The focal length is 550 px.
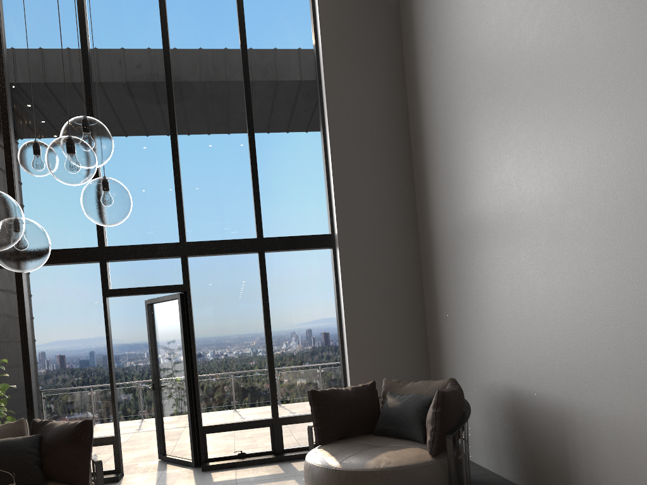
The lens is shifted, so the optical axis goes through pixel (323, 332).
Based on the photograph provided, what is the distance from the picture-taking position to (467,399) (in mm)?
5435

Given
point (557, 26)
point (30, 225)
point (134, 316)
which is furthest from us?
point (134, 316)

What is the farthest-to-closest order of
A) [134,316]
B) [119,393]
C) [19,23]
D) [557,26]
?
1. [134,316]
2. [119,393]
3. [19,23]
4. [557,26]

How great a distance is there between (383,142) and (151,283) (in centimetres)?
307

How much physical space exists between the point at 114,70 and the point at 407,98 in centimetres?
329

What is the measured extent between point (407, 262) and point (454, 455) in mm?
2722

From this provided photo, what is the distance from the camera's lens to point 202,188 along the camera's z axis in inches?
246

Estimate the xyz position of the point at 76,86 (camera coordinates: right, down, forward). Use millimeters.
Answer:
(-2699, -2688, 6049)

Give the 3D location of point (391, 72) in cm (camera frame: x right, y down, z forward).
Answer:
(78, -300, 636)

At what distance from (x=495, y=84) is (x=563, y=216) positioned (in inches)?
56.3

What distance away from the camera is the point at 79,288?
6032mm

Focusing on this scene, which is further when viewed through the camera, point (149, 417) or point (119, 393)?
point (149, 417)

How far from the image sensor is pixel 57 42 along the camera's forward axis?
602 cm

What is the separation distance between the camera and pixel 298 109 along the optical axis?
6.45 metres

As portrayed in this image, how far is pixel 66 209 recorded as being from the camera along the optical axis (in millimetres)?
6020

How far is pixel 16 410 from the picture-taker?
233 inches

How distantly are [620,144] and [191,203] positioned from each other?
4.46 m

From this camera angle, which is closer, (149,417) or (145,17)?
(145,17)

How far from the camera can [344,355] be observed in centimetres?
641

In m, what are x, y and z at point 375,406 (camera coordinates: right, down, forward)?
(0.49, 0.70, 5.22)

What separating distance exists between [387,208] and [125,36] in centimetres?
348

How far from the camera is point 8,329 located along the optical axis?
19.4 ft

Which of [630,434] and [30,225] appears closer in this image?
[30,225]
